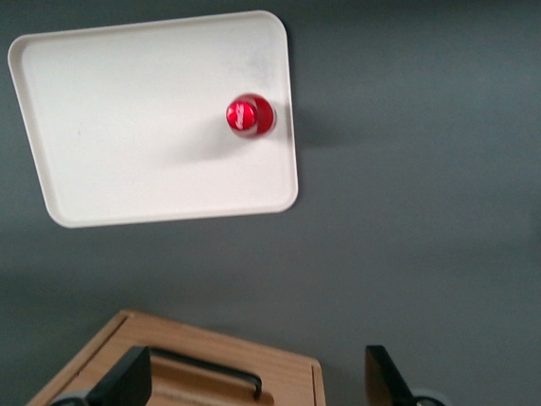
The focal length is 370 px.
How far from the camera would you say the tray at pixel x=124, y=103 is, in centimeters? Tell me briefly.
The tray at pixel x=124, y=103 lies at roughly 50.8 cm from the camera.
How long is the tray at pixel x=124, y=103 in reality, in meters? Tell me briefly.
Lengthwise, the tray at pixel x=124, y=103 comes in at around 0.382 m.
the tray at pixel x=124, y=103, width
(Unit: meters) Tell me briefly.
The width of the tray at pixel x=124, y=103 is 0.269 m.
